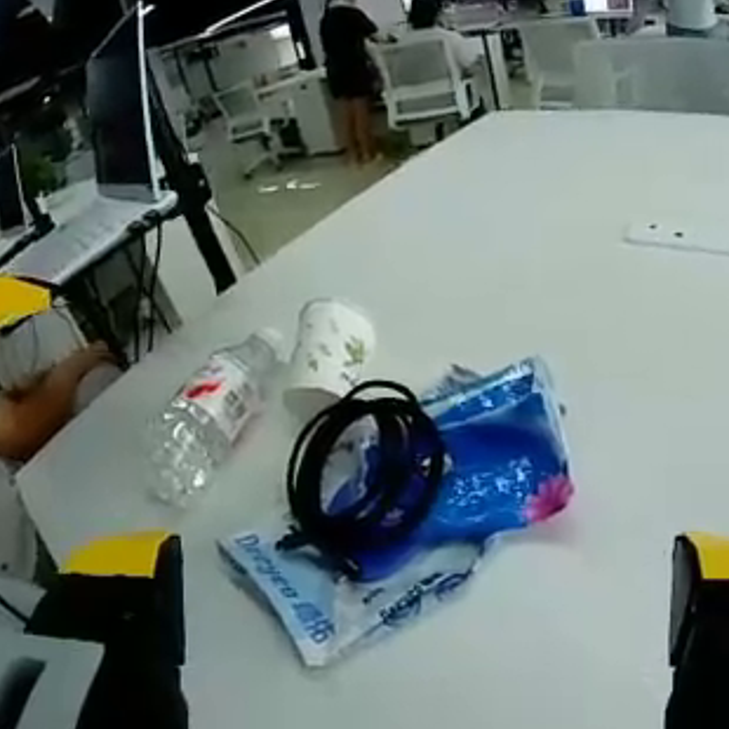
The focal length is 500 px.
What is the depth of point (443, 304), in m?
0.48
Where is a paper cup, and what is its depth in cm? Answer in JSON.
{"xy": [335, 332], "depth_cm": 36.8}
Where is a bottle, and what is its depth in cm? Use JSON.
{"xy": [205, 417], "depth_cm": 34.6}
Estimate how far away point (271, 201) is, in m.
3.58
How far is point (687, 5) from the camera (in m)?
1.92
